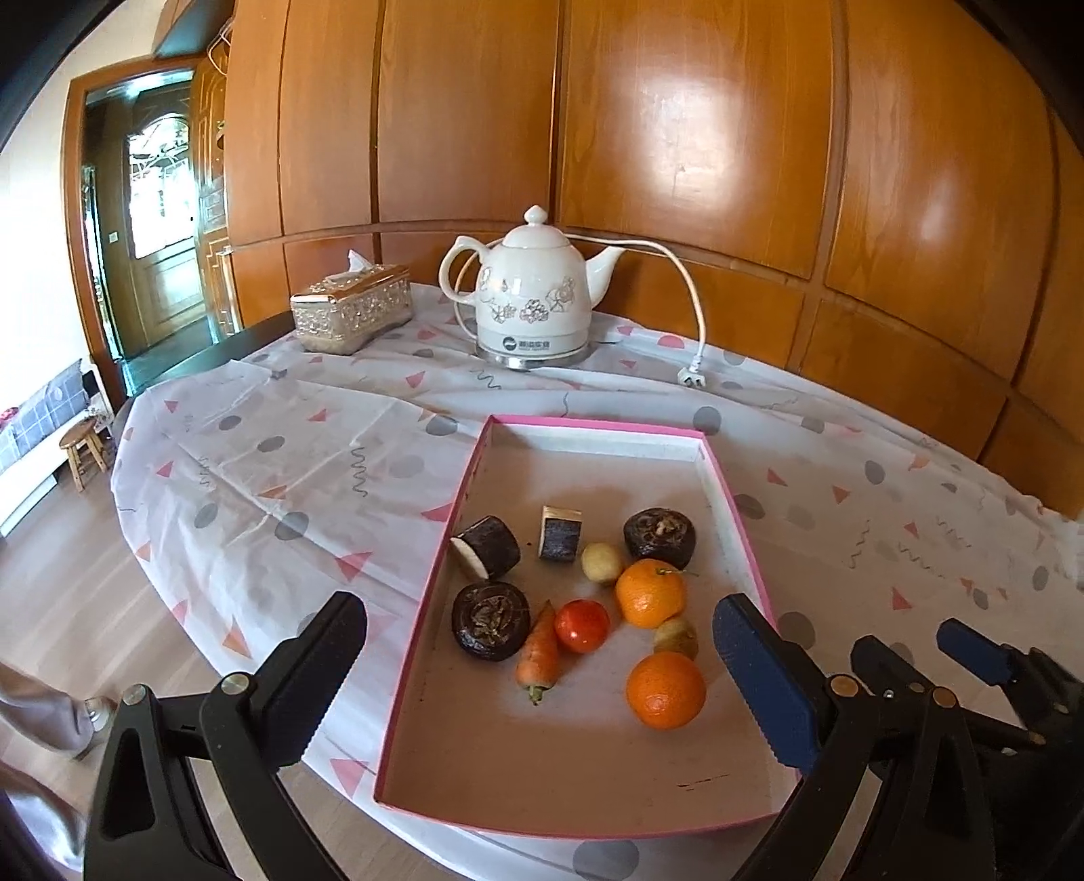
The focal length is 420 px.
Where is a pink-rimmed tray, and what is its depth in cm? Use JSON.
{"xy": [468, 499], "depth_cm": 28.5}
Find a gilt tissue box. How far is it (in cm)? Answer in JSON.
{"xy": [353, 312], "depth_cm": 52.0}
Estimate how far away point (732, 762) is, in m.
0.15
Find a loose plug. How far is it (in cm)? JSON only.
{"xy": [695, 378], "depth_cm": 45.2}
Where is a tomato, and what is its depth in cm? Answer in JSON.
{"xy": [581, 625], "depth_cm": 19.9}
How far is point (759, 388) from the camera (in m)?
0.48
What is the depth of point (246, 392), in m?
0.45
